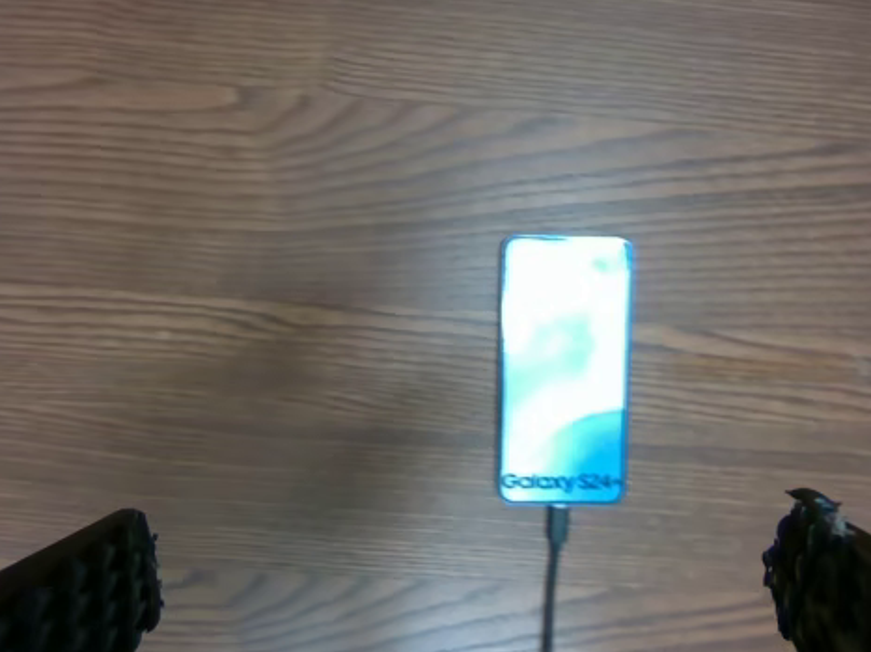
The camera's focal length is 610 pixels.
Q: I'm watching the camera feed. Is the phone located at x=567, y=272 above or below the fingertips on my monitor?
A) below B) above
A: B
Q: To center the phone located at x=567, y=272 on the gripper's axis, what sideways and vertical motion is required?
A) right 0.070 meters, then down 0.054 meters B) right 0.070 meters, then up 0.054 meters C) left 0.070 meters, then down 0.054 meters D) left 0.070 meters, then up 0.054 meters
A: A
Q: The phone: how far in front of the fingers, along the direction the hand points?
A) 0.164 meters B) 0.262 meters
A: B
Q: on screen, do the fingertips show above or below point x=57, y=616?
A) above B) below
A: A
